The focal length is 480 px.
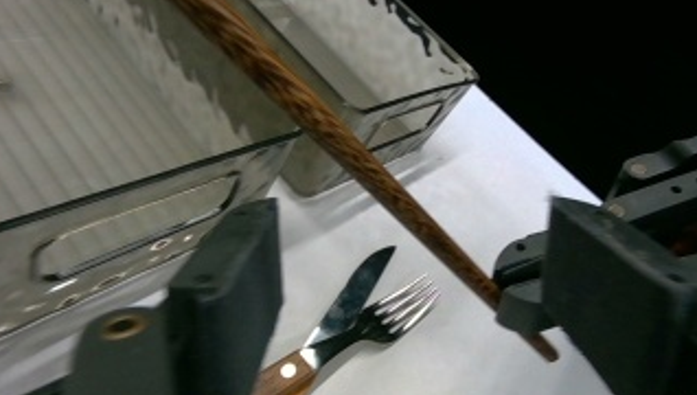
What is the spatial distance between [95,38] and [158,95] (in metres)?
0.058

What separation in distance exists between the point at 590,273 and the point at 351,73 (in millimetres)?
355

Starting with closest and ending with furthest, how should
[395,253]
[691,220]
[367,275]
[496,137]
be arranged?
1. [691,220]
2. [367,275]
3. [395,253]
4. [496,137]

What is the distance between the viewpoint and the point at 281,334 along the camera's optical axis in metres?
0.240

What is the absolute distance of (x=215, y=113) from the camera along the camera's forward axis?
0.275m

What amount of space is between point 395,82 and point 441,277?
0.561 ft

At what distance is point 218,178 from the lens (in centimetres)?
20.3

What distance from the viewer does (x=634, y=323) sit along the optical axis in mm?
71

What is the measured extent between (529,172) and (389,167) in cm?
17.0

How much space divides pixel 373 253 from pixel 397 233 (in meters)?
0.031

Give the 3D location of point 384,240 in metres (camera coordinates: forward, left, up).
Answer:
(0.311, -0.024, -0.028)

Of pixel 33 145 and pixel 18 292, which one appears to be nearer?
pixel 18 292

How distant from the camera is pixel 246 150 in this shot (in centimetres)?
20.1

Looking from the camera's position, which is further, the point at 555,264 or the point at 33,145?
the point at 33,145

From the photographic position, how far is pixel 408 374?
256 millimetres

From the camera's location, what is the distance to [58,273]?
0.179 m

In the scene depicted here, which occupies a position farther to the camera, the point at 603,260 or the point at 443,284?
the point at 443,284

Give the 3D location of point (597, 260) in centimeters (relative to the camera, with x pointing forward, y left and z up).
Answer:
(7.9, -4.3, -1.1)

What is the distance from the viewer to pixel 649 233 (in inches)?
6.38

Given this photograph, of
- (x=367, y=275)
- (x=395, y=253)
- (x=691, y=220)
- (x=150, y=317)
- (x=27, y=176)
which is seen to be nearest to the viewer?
(x=150, y=317)

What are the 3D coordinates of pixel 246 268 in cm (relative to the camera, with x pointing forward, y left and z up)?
(8.2, 1.7, -1.2)

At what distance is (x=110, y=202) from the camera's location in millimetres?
162
